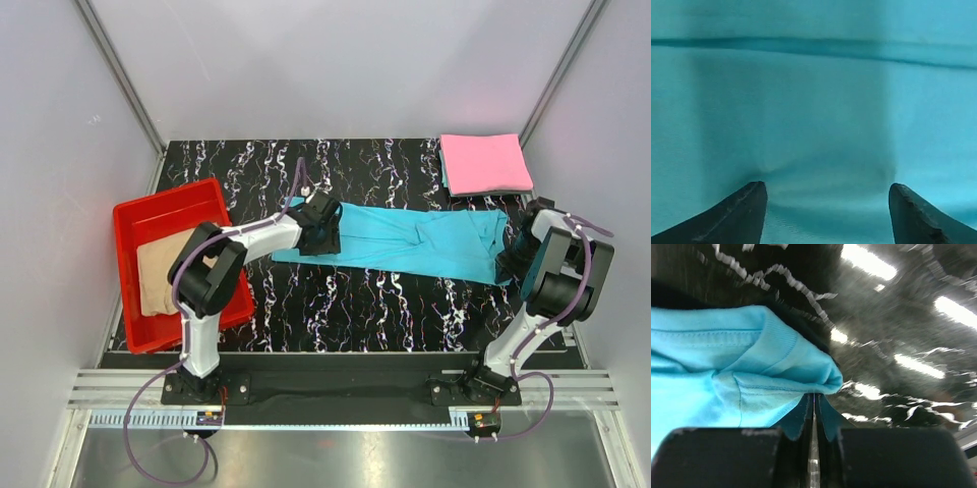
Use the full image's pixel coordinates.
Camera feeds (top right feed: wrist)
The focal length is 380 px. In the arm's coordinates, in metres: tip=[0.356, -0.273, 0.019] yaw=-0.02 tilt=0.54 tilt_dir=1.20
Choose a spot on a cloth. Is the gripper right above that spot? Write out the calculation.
Cloth: pixel (828, 87)
Spot straight below the gripper: (820, 187)
Gap right in the image ≈ 0.002 m
Gap up in the image ≈ 0.042 m
Image right, in the arm's axes = (cos(yaw), sin(yaw)) = (cos(-0.02), sin(-0.02)) = (1.000, -0.020)
Image up, in the arm's axes = (-sin(yaw), cos(yaw)) = (0.020, 1.000)
Move = gap right · image right + gap up · image up = 0.002 · (1.000, -0.020) + 0.042 · (0.020, 1.000) = (0.003, 0.042) m
Target = tip + move = (0.356, -0.273) + (0.003, 0.042) = (0.359, -0.231) m
Distance to move = √(0.003² + 0.042²) = 0.042 m
Lined up (within 0.02 m)? 0.042 ≥ 0.02, so no
